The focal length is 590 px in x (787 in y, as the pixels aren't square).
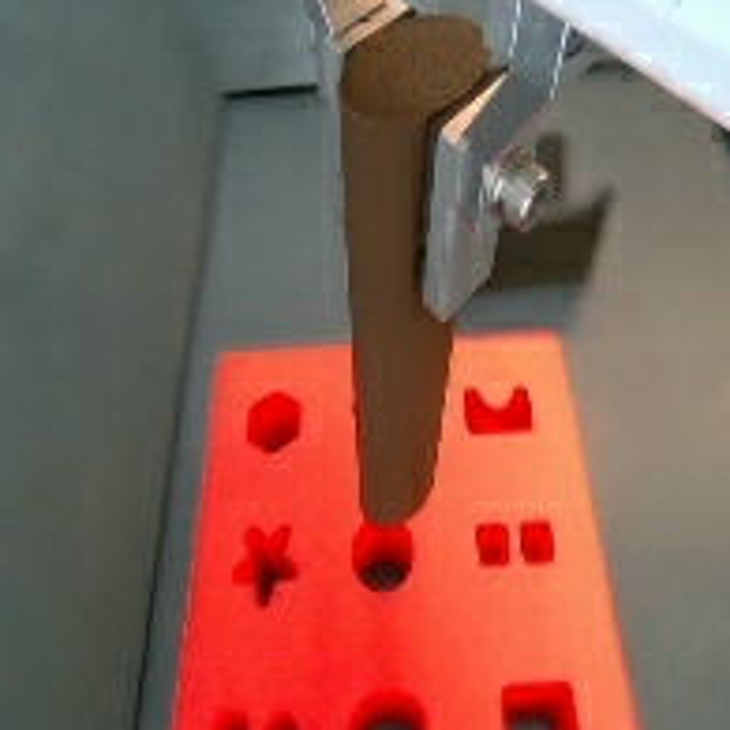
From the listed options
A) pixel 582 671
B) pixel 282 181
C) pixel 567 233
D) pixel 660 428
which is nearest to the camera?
pixel 582 671

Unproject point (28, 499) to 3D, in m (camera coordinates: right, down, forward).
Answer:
(-0.192, 0.058, 0.334)

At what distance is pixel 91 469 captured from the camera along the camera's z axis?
369 mm

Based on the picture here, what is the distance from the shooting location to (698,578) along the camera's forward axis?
36.5 centimetres

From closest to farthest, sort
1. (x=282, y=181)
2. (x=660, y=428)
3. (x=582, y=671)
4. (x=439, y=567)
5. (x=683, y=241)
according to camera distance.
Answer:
(x=582, y=671), (x=439, y=567), (x=660, y=428), (x=683, y=241), (x=282, y=181)

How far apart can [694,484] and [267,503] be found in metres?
0.284

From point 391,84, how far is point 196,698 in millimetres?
266

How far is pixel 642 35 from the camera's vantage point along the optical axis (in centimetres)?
7.4

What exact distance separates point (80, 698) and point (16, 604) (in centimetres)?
5.1

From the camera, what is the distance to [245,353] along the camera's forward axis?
398mm

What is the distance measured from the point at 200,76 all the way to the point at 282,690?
469mm

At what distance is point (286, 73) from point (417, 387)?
0.506 m

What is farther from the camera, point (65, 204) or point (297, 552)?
point (65, 204)

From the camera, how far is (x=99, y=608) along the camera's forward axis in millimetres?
344

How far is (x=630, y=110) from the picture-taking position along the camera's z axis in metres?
0.578

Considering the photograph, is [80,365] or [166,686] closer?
[166,686]

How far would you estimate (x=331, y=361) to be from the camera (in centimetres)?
39.2

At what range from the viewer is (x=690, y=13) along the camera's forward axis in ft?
0.226

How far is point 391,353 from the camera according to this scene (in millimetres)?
165

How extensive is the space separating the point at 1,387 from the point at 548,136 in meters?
0.443

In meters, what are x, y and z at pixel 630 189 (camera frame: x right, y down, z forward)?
(0.241, -0.120, 0.526)

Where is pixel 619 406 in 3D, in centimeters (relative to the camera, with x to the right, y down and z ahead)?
(18.5, 2.3, 42.4)
